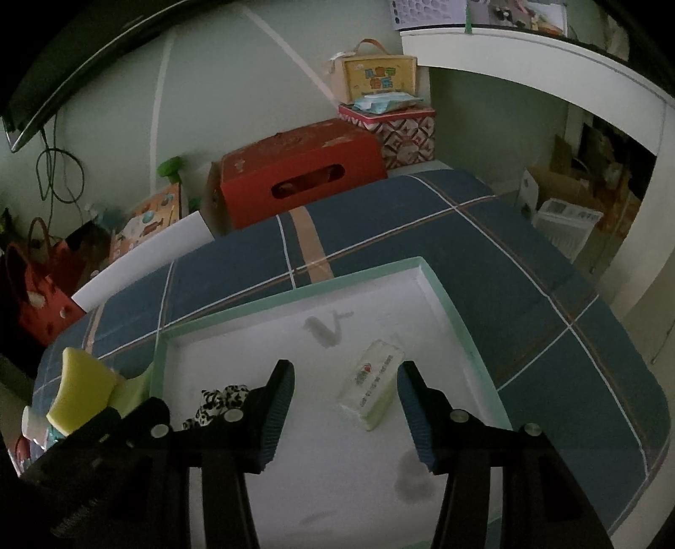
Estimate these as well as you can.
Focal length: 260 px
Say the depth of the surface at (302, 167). 45.0 centimetres
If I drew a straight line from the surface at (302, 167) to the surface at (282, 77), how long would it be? 32.5 centimetres
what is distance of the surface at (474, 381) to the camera 18.1 centimetres
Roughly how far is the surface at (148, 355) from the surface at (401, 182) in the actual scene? 45.1 centimetres
